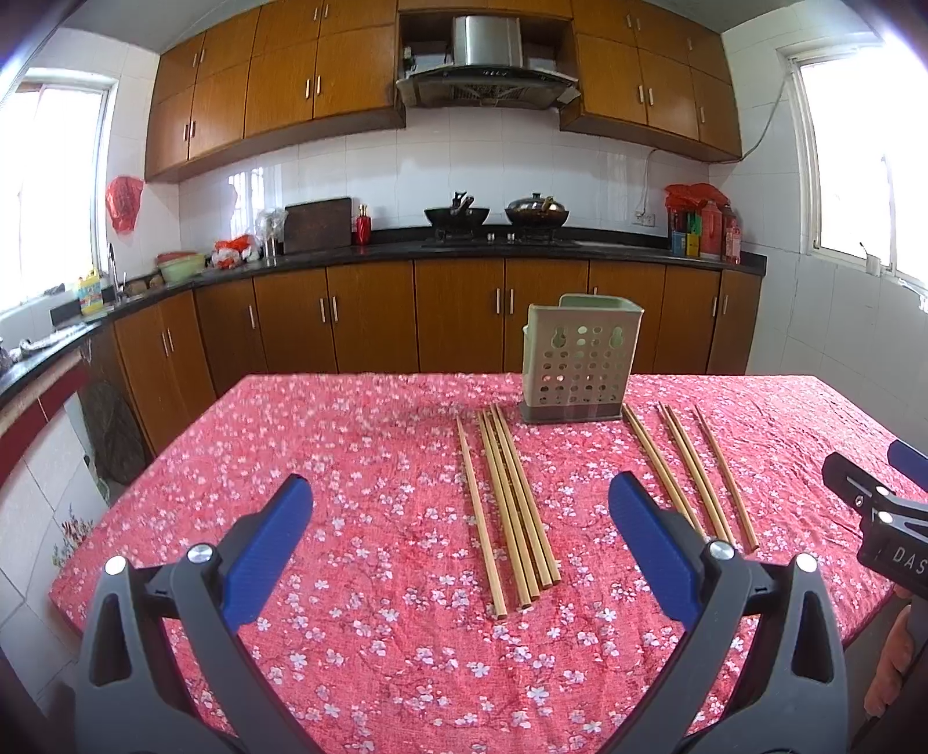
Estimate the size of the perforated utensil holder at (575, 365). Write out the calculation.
Real size ≈ 15.7 cm
Edges: (579, 422), (584, 294)
Apparent size = sqrt((584 - 579)^2 + (422 - 294)^2) = 128 px
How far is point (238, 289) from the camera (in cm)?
139.9
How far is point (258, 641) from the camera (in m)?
0.16
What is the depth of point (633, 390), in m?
0.50
